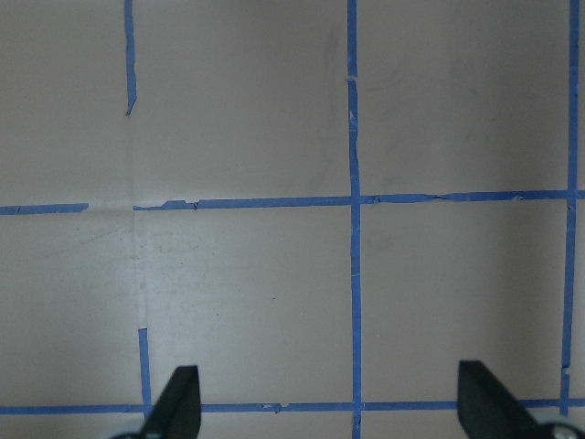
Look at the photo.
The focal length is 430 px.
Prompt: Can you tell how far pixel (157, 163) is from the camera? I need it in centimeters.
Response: 47.6 cm

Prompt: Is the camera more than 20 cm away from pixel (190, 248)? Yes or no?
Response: Yes

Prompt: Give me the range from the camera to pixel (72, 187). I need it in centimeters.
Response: 48.1 cm

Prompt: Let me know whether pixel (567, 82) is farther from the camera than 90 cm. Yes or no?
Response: No

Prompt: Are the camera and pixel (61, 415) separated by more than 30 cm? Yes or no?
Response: Yes

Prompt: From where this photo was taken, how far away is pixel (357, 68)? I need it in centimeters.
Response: 46.1 cm

